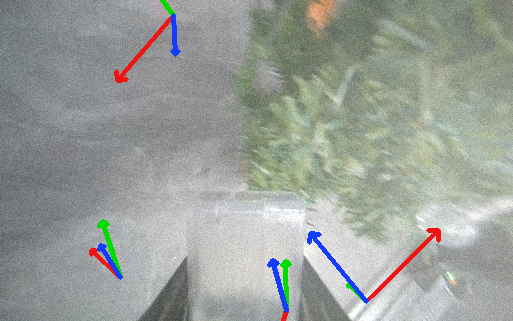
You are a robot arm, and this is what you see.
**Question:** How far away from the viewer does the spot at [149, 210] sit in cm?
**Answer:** around 27.8 centimeters

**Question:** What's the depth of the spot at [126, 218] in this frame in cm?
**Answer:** around 26.7 centimeters

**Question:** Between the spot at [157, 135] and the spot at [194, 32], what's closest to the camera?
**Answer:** the spot at [157, 135]

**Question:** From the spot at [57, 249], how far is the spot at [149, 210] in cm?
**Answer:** around 11.5 centimeters

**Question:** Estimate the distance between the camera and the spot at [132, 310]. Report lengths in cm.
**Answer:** around 24.2 centimeters

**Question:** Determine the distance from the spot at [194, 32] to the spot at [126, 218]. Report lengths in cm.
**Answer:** around 37.2 centimeters

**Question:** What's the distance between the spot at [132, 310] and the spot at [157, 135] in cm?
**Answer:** around 24.0 centimeters

